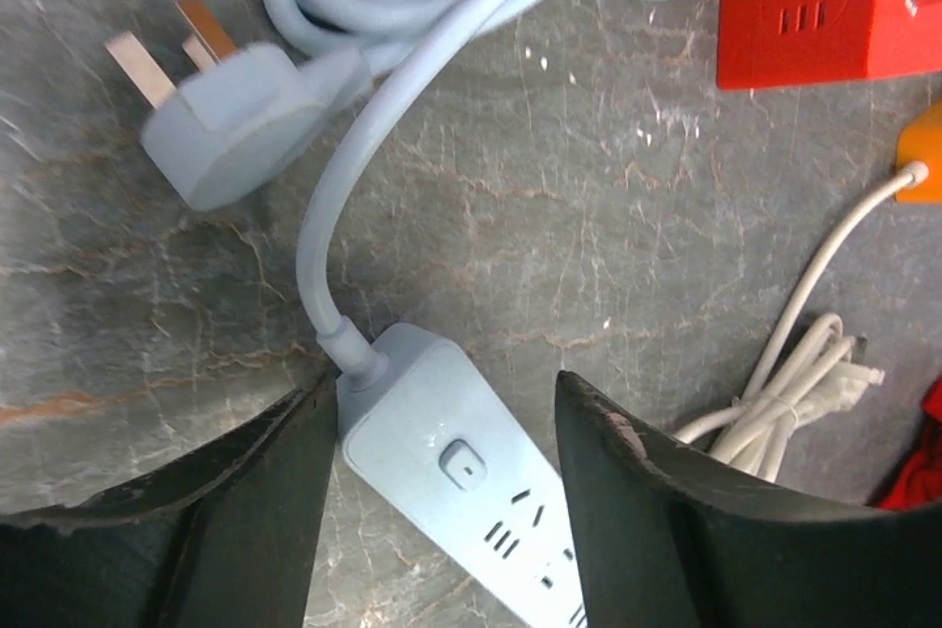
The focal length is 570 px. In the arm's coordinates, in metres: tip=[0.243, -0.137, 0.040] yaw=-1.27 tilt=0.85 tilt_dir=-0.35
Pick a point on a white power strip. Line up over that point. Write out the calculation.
White power strip: pixel (440, 450)
Spot straight below the gripper: (434, 381)
Gap right in the picture: about 0.001 m
Gap up in the picture: about -0.020 m
Picture right, in the arm's axes = (cos(yaw), sin(yaw)) = (cos(-1.27), sin(-1.27)) = (0.296, -0.955)
Picture up, in the arm's axes = (-sin(yaw), cos(yaw)) = (0.955, 0.296)
Move = gap right * picture right + gap up * picture up = 0.001 * (0.296, -0.955) + (-0.020) * (0.955, 0.296) = (-0.019, -0.007) m
Target = tip + move = (0.243, -0.137) + (-0.019, -0.007) = (0.224, -0.144) m
Distance to move = sqrt((-0.019)^2 + (-0.007)^2) = 0.02025 m
Lined up to begin with (within 0.02 m)? 0.02025 >= 0.02, so no
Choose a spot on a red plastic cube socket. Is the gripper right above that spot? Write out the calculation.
Red plastic cube socket: pixel (794, 42)
Spot straight below the gripper: (434, 381)
Gap right in the picture: about 0.153 m
Gap up in the picture: about 0.102 m
Picture right, in the arm's axes = (cos(yaw), sin(yaw)) = (cos(-1.27), sin(-1.27)) = (0.296, -0.955)
Picture up, in the arm's axes = (-sin(yaw), cos(yaw)) = (0.955, 0.296)
Move = gap right * picture right + gap up * picture up = 0.153 * (0.296, -0.955) + 0.102 * (0.955, 0.296) = (0.143, -0.116) m
Target = tip + move = (0.243, -0.137) + (0.143, -0.116) = (0.386, -0.253) m
Distance to move = sqrt(0.143^2 + (-0.116)^2) = 0.184 m
Lined up (within 0.02 m)? 0.184 >= 0.02, so no
